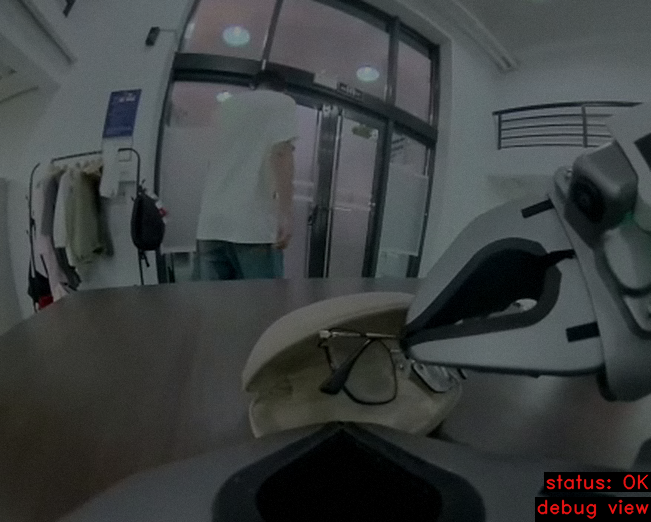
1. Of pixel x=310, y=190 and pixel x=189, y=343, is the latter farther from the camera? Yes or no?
no
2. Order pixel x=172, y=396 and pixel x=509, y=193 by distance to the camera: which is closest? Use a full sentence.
Comparing pixel x=172, y=396 and pixel x=509, y=193, the smaller distance from the camera belongs to pixel x=172, y=396.
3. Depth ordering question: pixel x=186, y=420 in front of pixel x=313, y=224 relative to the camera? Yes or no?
yes
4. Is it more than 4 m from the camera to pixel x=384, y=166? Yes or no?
no
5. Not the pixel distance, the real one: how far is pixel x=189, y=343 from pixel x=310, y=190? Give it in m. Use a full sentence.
A string stretched from pixel x=189, y=343 to pixel x=310, y=190 would measure 2.47 m.
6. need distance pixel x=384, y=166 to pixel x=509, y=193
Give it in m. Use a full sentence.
The 3D distance between pixel x=384, y=166 and pixel x=509, y=193 comes to 2.91 m.
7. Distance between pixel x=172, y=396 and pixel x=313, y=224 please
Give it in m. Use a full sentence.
The Euclidean distance from pixel x=172, y=396 to pixel x=313, y=224 measures 2.52 m.
